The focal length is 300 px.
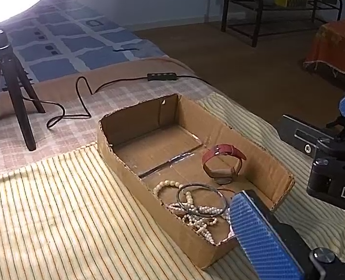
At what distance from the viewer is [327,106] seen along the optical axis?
1.387 metres

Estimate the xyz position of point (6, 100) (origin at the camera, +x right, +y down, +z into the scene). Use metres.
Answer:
(-0.346, -0.078, 0.559)

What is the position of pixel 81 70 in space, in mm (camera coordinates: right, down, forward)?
(-230, -180, 729)

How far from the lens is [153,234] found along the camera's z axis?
0.368 metres

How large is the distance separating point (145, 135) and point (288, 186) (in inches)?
9.83

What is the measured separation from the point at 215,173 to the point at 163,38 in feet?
5.241

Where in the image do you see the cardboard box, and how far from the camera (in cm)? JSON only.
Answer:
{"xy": [272, 167], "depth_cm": 41.3}

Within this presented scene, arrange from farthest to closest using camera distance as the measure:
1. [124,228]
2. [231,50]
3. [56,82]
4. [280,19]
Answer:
[280,19], [231,50], [56,82], [124,228]

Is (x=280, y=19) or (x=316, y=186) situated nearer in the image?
(x=316, y=186)

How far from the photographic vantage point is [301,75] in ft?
5.367

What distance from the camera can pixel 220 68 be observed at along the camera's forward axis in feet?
5.219

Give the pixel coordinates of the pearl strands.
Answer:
(193, 212)

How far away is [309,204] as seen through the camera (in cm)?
43.1

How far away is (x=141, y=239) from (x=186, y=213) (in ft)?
0.214

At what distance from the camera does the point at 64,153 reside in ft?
1.510

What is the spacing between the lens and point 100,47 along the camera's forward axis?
865 millimetres

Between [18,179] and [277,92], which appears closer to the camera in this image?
[18,179]

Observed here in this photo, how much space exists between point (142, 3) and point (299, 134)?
1924 millimetres

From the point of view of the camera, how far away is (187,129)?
529 mm
